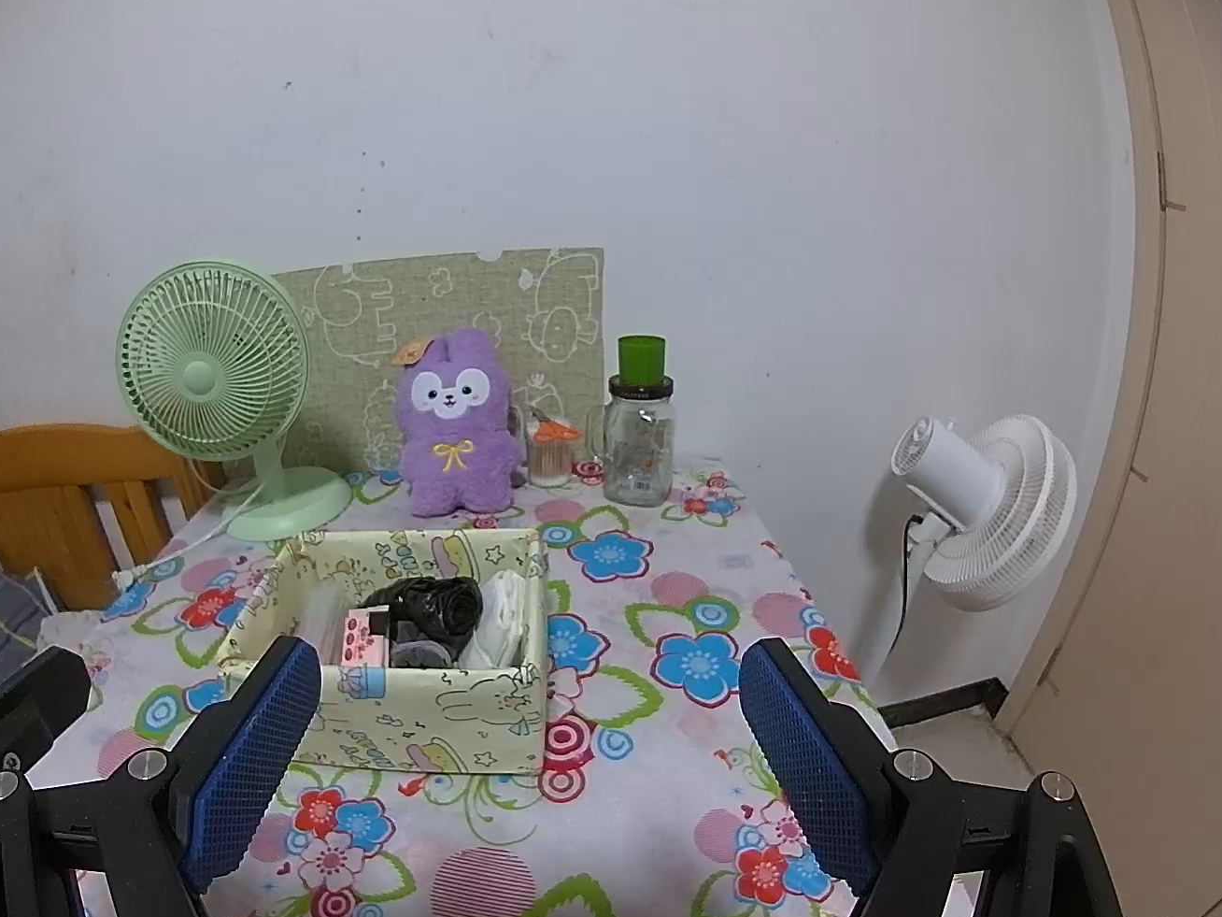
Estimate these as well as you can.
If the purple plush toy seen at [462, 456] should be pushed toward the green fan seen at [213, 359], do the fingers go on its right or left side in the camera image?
right
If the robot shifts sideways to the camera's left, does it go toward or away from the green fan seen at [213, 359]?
toward
